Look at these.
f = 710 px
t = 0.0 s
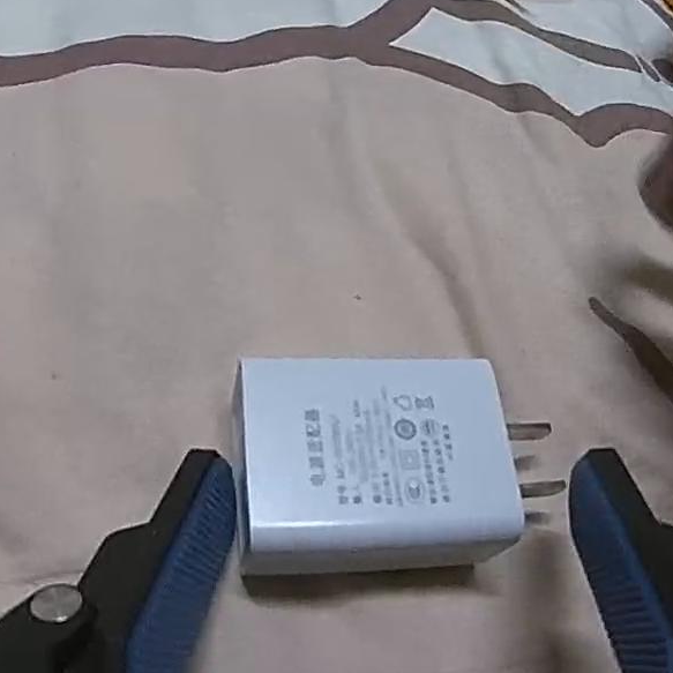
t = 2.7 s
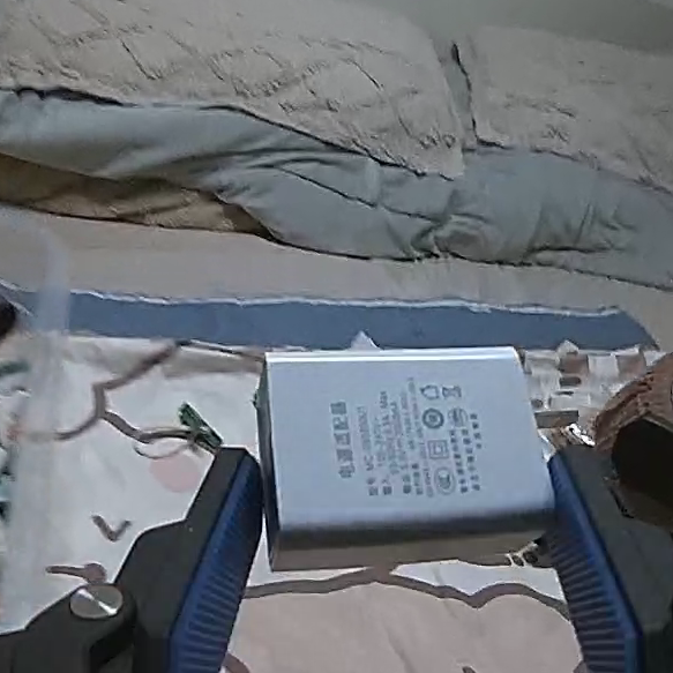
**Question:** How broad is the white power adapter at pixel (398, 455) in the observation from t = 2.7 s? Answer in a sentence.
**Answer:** I'd say 4.8 cm.

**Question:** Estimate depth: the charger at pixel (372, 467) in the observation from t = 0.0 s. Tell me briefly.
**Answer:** Estimated at 11.1 cm.

